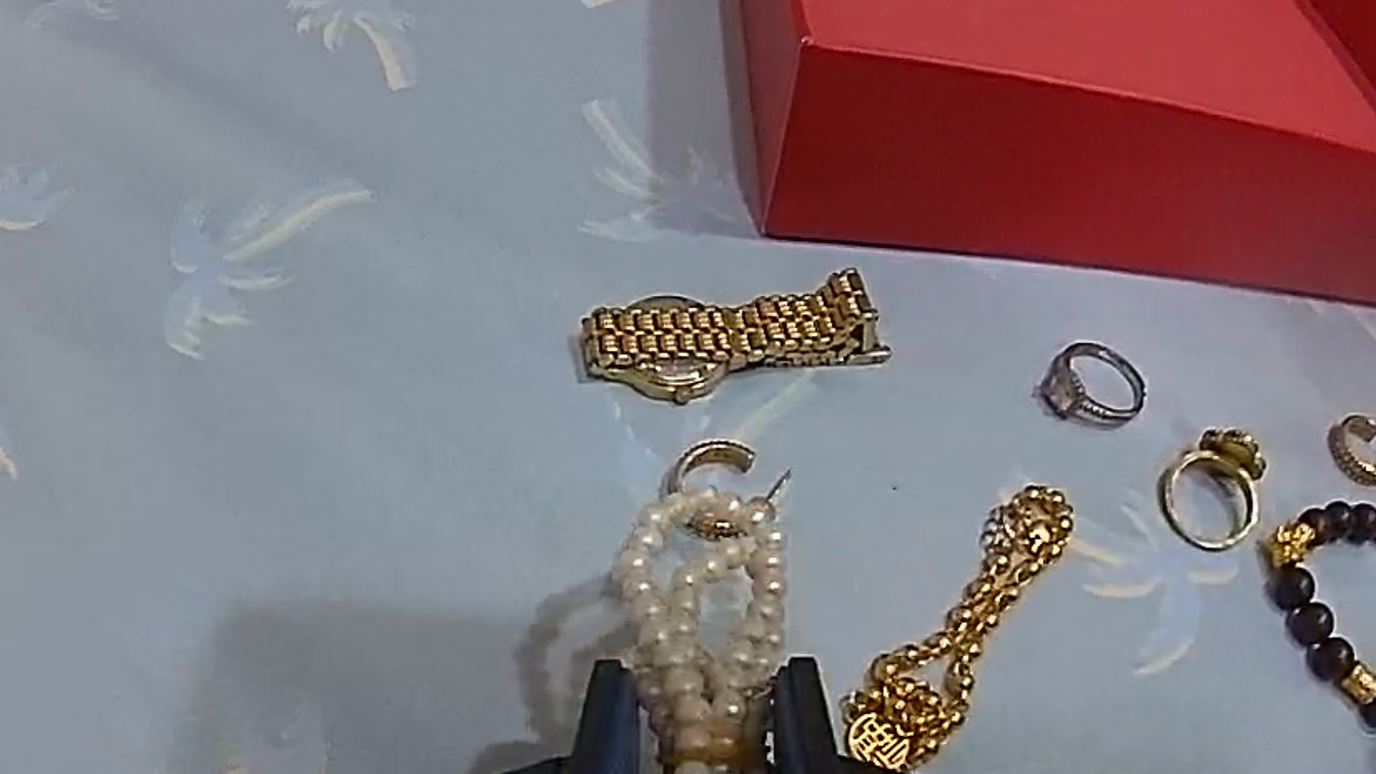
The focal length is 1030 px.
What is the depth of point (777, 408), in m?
0.187
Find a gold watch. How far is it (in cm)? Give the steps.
Pixel: (726, 342)
Edges: (582, 367), (876, 308)
Span in pixels = sqrt((876 - 582)^2 + (367 - 308)^2) = 300 px
True span ≈ 5.6 cm
Depth = focal length * true span / span in pixels = 1030 * 5.6 / 300 = 19.2 cm
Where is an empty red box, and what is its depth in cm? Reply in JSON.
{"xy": [1115, 188], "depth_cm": 20.0}
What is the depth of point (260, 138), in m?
0.214
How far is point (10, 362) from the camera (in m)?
0.171
